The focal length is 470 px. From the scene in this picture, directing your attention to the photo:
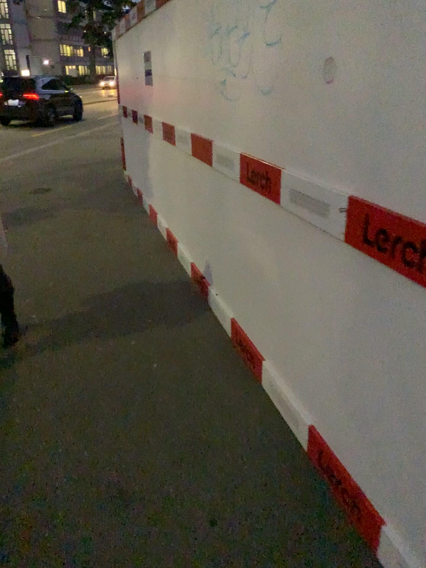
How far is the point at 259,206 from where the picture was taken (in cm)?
219

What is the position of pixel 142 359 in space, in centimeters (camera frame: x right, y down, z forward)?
(-40, 47, 269)

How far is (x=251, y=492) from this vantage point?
1817 mm

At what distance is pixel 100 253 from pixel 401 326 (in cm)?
346

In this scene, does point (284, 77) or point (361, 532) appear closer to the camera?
point (361, 532)

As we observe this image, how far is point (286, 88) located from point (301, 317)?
886 mm

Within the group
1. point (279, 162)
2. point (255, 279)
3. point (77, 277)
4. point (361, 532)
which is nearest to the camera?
point (361, 532)

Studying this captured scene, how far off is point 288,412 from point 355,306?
0.80 m

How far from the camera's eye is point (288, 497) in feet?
5.88

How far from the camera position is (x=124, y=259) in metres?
4.18

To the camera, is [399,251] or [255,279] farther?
[255,279]

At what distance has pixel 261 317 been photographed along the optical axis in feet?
7.73

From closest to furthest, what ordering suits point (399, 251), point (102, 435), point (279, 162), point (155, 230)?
point (399, 251) < point (279, 162) < point (102, 435) < point (155, 230)

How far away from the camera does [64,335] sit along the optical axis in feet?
9.75

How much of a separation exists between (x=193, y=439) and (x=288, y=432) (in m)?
0.43

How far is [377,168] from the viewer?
1289 mm

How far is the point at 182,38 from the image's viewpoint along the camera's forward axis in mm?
3160

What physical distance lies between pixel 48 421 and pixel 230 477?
0.91 m

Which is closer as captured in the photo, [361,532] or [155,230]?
[361,532]

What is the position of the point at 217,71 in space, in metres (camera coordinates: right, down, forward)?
(0.03, -1.11, 2.53)

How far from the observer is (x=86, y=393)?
241cm

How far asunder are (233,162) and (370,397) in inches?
57.0

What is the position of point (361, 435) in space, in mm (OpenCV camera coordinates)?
(498, 523, 1566)
